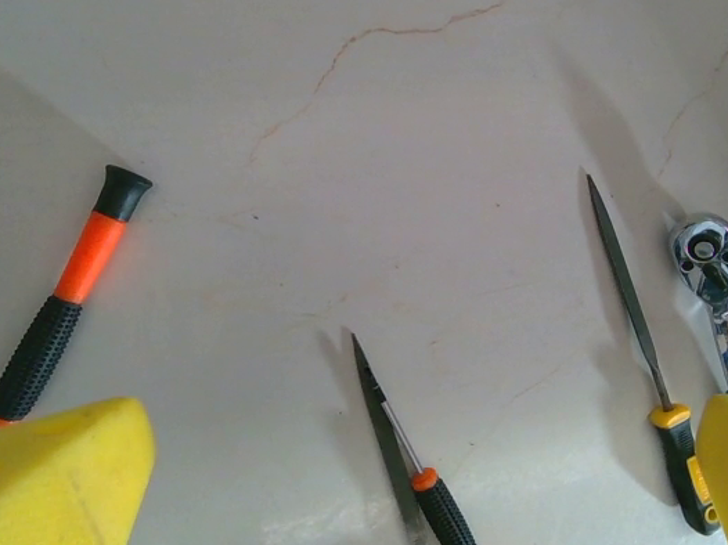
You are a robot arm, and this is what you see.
<question>Compared with the small metal ratchet seen at (705, 245), which side edge of the frame is the orange-and-black tool handle seen at (28, 372) closer to, right or left?
1. right
2. left</question>
<answer>2. left</answer>
<question>If the image were flipped horizontally, which would be further left, the orange-and-black tool handle seen at (28, 372) or the small metal ratchet seen at (705, 245)?
1. the small metal ratchet
2. the orange-and-black tool handle</question>
<answer>1. the small metal ratchet</answer>
